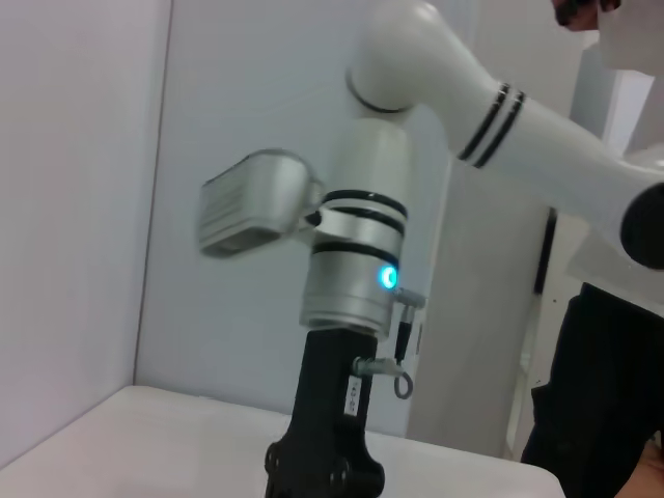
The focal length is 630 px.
[INFO] pixel (x=544, y=241) minus pixel (x=378, y=420) depth: 0.86 m
[INFO] greater camera distance (pixel (x=525, y=64), pixel (x=80, y=463)): Pixel (x=525, y=64)
[INFO] depth to pixel (x=168, y=434): 0.74 m
